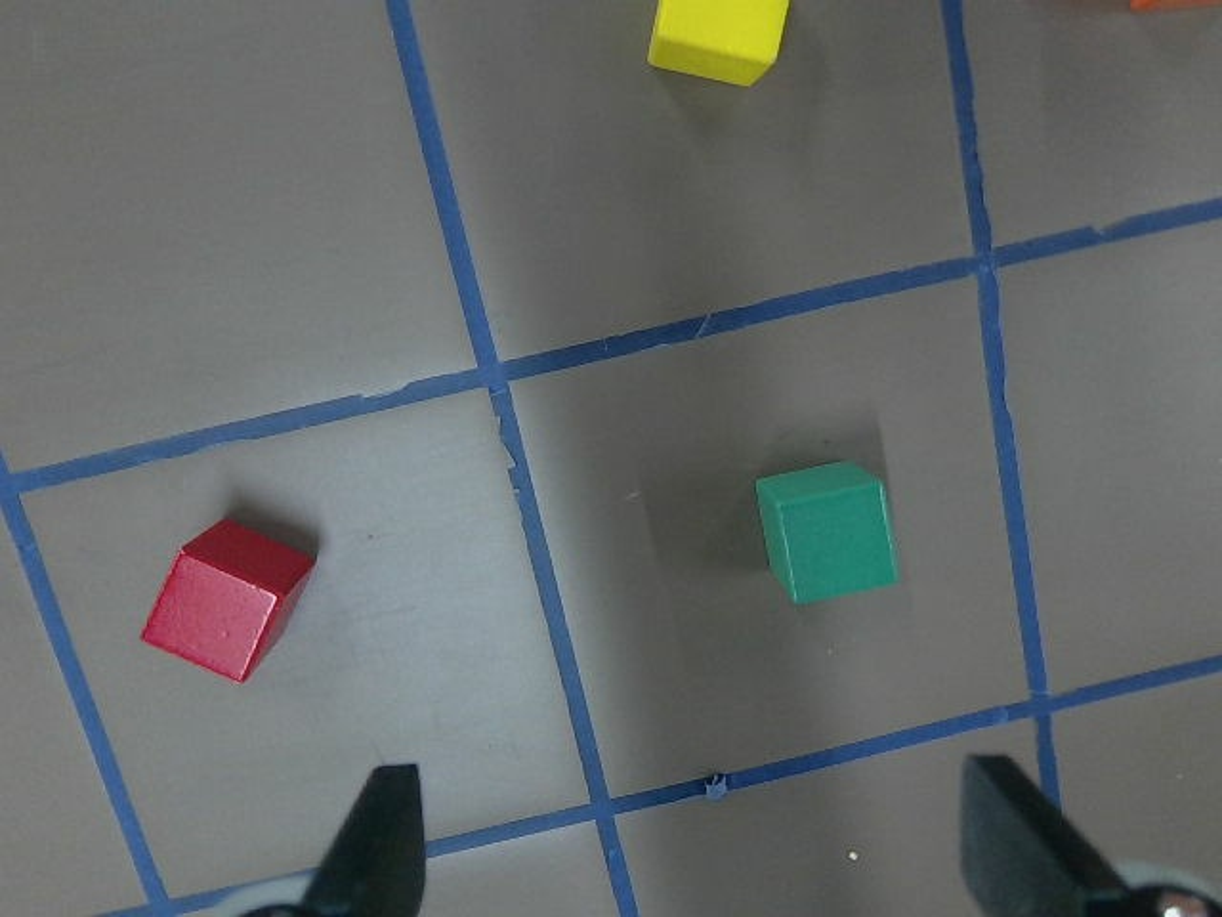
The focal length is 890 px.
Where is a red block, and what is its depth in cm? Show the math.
Location: (231, 591)
Edge pixels: (198, 663), (257, 533)
Size in the image = sqrt((257 - 198)^2 + (663 - 533)^2) = 143 px
Real size ≈ 6.5 cm
Distance from the camera = focal length * real size / size in the image = 890 * 6.5 / 143 = 40.5 cm
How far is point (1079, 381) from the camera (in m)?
0.438
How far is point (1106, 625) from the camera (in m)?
0.466
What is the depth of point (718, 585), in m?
0.450
